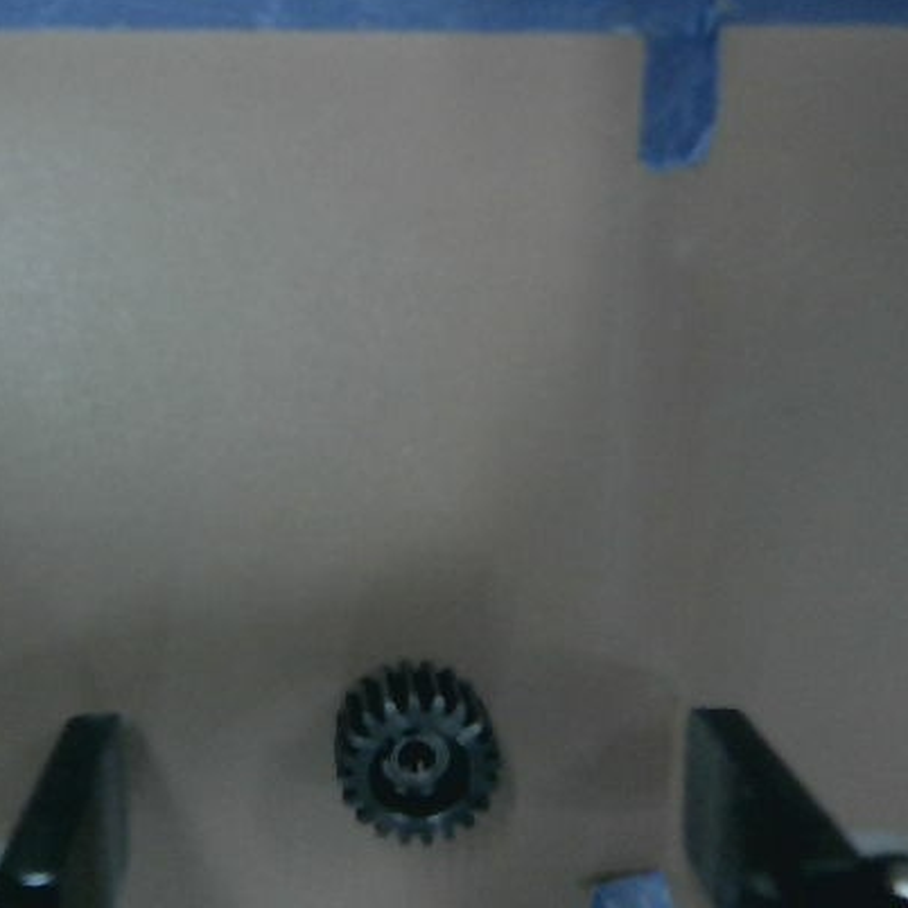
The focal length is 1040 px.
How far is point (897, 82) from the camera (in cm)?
13.4
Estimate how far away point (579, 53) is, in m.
0.132
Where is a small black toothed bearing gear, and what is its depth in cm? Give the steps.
Position in the image: (418, 762)
Opposite edges: (389, 668), (439, 835)
Apparent size = √((439 - 389)² + (835 - 668)²) = 174 px
Real size ≈ 2.4 cm
Distance from the camera = focal length · real size / apparent size = 1040 · 2.4 / 174 = 14.3 cm
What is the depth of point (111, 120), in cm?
13.2
